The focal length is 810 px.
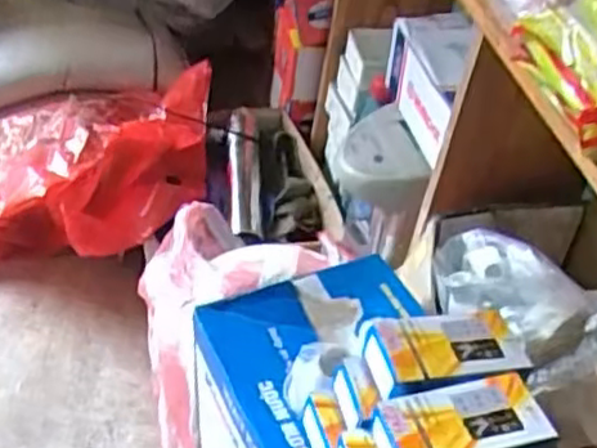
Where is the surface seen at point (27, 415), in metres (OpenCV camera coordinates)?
(-0.392, 0.277, 1.163)

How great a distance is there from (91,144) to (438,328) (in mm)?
780

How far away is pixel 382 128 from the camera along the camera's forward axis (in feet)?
3.484

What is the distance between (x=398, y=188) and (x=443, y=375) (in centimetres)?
45.9

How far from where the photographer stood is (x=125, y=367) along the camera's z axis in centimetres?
123.4

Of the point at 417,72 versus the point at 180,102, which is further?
the point at 180,102

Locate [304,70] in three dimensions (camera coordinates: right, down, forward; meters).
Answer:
(0.010, -0.273, 1.429)

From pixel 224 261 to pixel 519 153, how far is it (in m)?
0.404

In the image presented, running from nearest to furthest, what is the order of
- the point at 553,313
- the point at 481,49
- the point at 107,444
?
the point at 553,313 → the point at 481,49 → the point at 107,444

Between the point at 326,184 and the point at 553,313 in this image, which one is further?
the point at 326,184

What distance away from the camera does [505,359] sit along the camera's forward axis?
591 millimetres

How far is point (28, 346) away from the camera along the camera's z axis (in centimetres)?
121.9

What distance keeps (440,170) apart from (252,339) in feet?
1.176

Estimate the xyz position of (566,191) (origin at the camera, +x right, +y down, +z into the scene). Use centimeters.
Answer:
(29.8, -3.7, 91.5)

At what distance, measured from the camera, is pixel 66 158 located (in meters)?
1.230

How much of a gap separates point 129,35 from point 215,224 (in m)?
0.484

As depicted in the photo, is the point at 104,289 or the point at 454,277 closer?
the point at 454,277

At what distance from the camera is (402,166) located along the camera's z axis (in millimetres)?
1008

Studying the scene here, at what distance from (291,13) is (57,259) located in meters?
0.551

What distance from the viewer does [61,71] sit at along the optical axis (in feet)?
4.620

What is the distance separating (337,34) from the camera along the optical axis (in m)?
1.365

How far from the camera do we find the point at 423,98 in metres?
0.985

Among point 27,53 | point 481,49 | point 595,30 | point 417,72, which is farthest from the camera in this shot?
point 27,53
